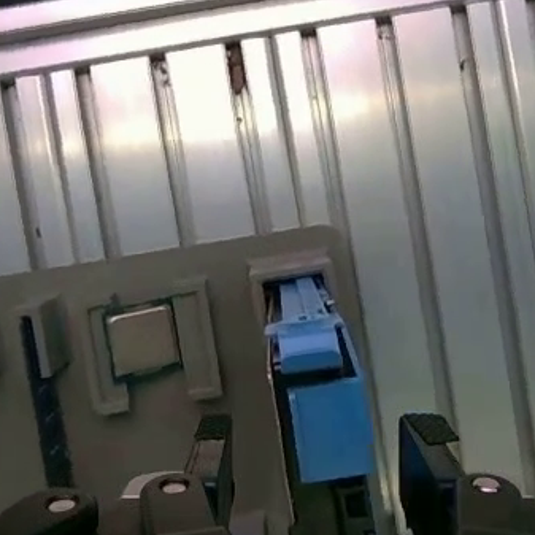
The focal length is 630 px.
- To line the disk up vertically with the small square chip at (142, 338) in the picture, must the disk slide to the right?
- no
- If the disk slid steadily leftward across the picture while the small square chip at (142, 338) stayed put, would their side-to-side gap shrink at first?
- yes
- A shout from the camera bounces off each object. Which of the disk or the small square chip at (142, 338) sends its echo back quicker?
- the disk
